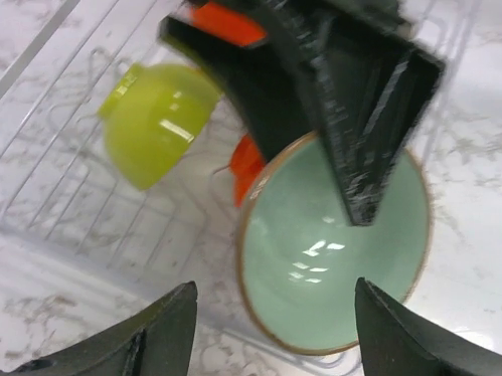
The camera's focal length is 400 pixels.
teleop check: sideways distance from claw to the lime bowl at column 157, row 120 in centimeters? Answer in a sentence. Answer: I need to move sideways to line up with the lime bowl, and the move is 8.7 cm to the left.
how far forward must the claw go to be level with the lime bowl
Report lengths in centimeters. Answer in a sentence. Answer: Only counting the approach direction, the lime bowl is forward of the fingertip plane by 16.9 cm.
